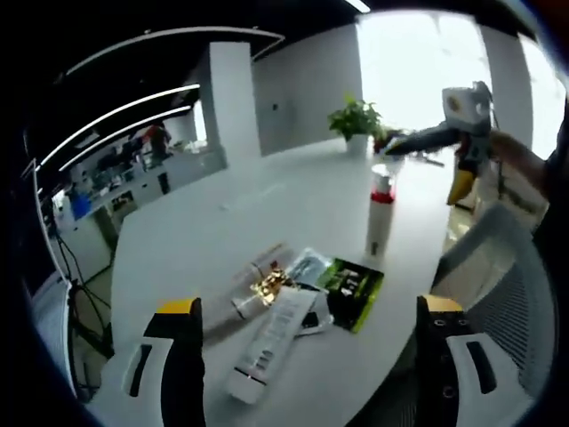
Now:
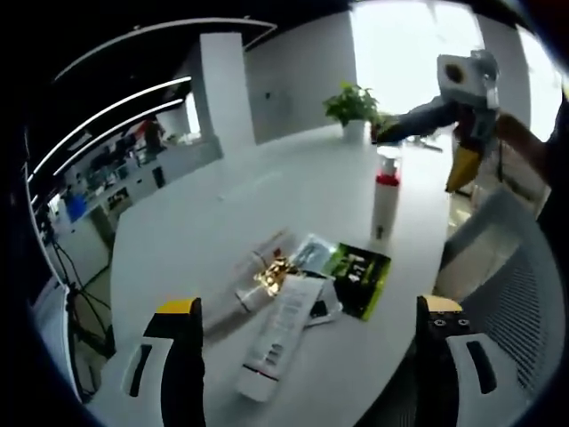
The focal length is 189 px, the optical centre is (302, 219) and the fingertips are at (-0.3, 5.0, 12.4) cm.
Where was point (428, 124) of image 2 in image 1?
[431, 145]
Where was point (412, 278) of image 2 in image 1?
[405, 293]
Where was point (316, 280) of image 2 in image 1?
[309, 293]
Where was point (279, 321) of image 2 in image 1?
[272, 329]
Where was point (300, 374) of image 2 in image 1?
[290, 380]
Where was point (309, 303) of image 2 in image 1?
[301, 314]
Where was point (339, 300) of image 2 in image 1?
[330, 312]
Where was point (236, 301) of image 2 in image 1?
[231, 308]
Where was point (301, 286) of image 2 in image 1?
[295, 297]
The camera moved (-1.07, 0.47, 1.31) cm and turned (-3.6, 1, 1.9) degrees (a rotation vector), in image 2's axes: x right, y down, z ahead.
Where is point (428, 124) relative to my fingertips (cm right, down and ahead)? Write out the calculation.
In image 1: (431, 145)
Lens distortion: too large to triangulate
Estimated depth: about 16.7 cm
Right of the camera: about 15.0 cm
Down from the camera: about -11.4 cm
From the fingertips = (right, down, depth) - fingertips = (15.0, -11.4, 16.7) - (-0.3, 5.0, 12.4) = (15.3, -16.4, 4.3) cm
Would the fingertips close on that exact spot? no
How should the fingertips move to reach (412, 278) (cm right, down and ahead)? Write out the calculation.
In image 1: (405, 293)
Lens distortion: too large to triangulate
Estimated depth: about 24.8 cm
Right of the camera: about 17.1 cm
Down from the camera: about 9.2 cm
From the fingertips = (right, down, depth) - fingertips = (17.1, 9.2, 24.8) - (-0.3, 5.0, 12.4) = (17.4, 4.2, 12.4) cm
Would the fingertips close on that exact spot? no
